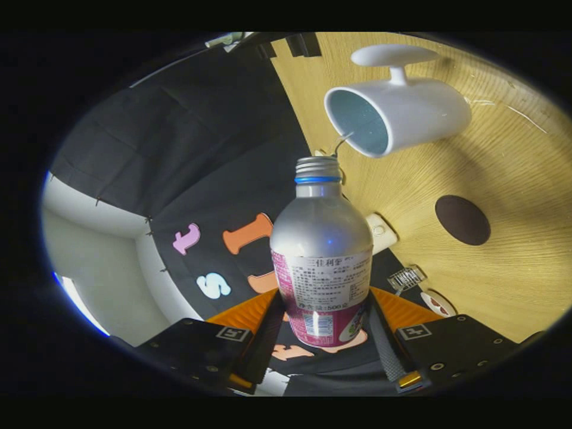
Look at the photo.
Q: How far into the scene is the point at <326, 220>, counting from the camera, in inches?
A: 4.0
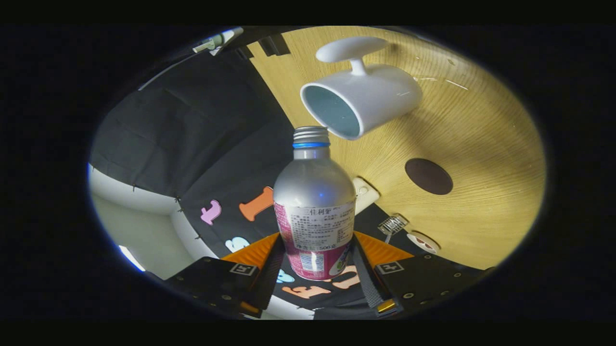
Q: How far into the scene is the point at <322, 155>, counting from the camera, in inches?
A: 4.4
